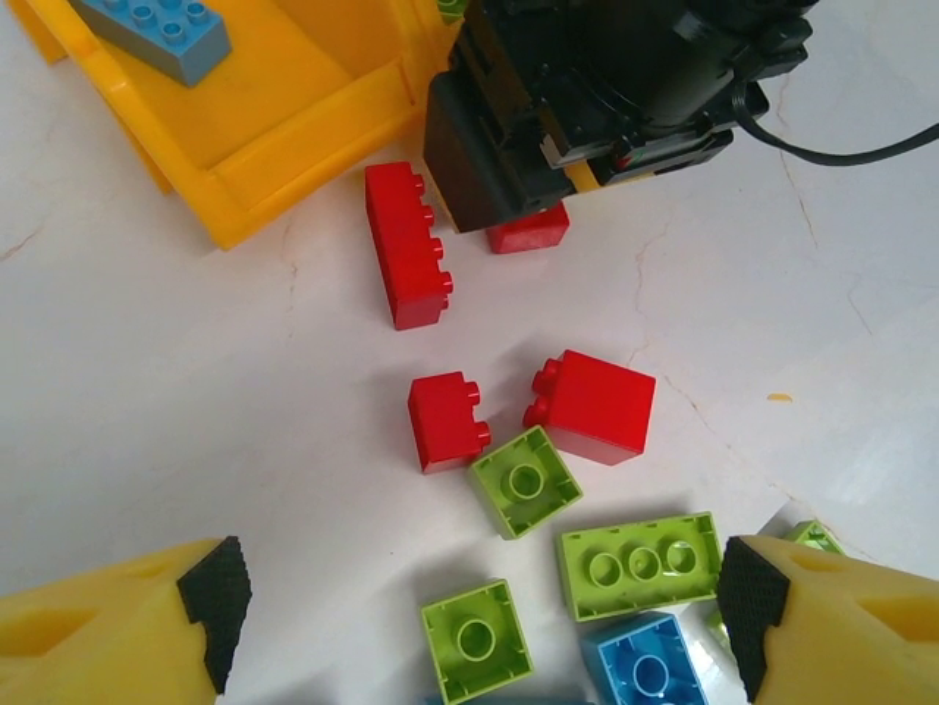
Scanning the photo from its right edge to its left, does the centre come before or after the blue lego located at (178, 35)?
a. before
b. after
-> a
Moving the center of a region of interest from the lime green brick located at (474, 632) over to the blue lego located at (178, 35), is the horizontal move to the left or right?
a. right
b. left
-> b
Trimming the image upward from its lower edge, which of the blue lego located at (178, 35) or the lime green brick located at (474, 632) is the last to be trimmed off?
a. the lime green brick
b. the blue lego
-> b
